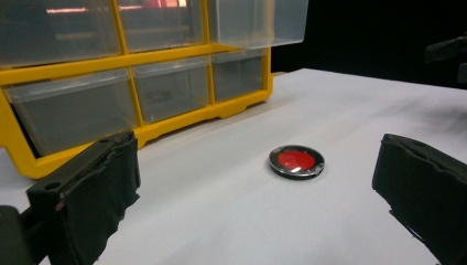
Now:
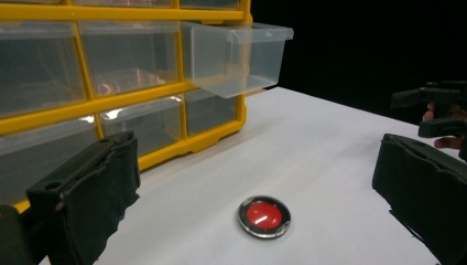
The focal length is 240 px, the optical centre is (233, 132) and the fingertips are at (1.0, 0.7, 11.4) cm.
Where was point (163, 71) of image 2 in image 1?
[190, 38]
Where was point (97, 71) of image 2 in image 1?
[130, 28]
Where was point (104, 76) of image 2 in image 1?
[136, 33]
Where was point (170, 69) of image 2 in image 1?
[196, 35]
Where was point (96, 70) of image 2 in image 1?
[129, 27]
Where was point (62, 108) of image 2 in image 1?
[99, 59]
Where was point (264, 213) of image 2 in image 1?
[296, 157]
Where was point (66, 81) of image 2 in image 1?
[102, 34]
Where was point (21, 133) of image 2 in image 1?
[65, 79]
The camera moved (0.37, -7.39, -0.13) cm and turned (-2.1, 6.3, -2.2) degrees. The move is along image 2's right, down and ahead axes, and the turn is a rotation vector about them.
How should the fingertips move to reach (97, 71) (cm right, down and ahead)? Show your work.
Match in image 1: (130, 28)
Lens distortion: small
Corrected for the turn = (130, 28) rotated by (2.1, -6.3, 2.2) degrees = (100, 6)
Parallax in y = 6 - 71 = -65 px
Pixels from centre = 6 - 132 = -126 px
Depth = (focal length · move down - pixels from centre · move ahead) / parallax = (240 · (-7.39) - (-126) · (-0.13)) / (-65) = (-1773.6 - 16.38) / (-65) = -1789.98 / (-65) = 27.5 cm
Right of the camera ≈ -15.8 cm
Down from the camera ≈ -7.1 cm
Offset = (right, down, depth) - fingertips = (-15.8, -7.1, 27.5) - (1.0, 0.7, 11.4) = (-16.8, -7.8, 16.1) cm
Would the fingertips close on that exact spot? no
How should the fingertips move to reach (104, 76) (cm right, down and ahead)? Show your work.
Match in image 1: (136, 33)
Lens distortion: small
Corrected for the turn = (136, 33) rotated by (2.1, -6.3, 2.2) degrees = (106, 13)
Parallax in y = 13 - 76 = -63 px
Pixels from centre = 13 - 132 = -119 px
Depth = (focal length · move down - pixels from centre · move ahead) / parallax = (240 · (-7.39) - (-119) · (-0.13)) / (-63) = (-1773.6 - 15.47) / (-63) = -1789.07 / (-63) = 28.4 cm
Right of the camera ≈ -15.5 cm
Down from the camera ≈ -6.7 cm
Offset = (right, down, depth) - fingertips = (-15.5, -6.7, 28.4) - (1.0, 0.7, 11.4) = (-16.5, -7.4, 17.0) cm
Would the fingertips close on that exact spot? no
